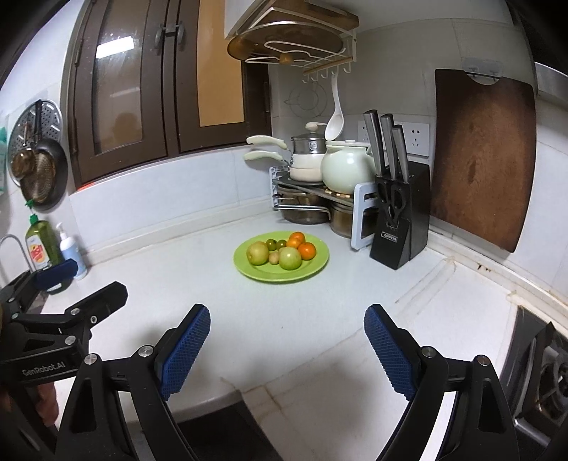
Prompt: Give me the range from the camera to the surface at (334, 132). Use inches. Round it.
Response: 22 inches

Prompt: I want to know how far the surface at (369, 419) is from the camera. Use inches. Round it.
Response: 7 inches

Prompt: Determine whether the surface at (251, 250) is located at a distance greater than 40 inches from the camera. (Y/N)
Response: N

Prompt: Estimate how far the green plate near (312, 268) lies from the surface at (354, 220) in the physical scene. Use inches. Round it.
Response: 6 inches

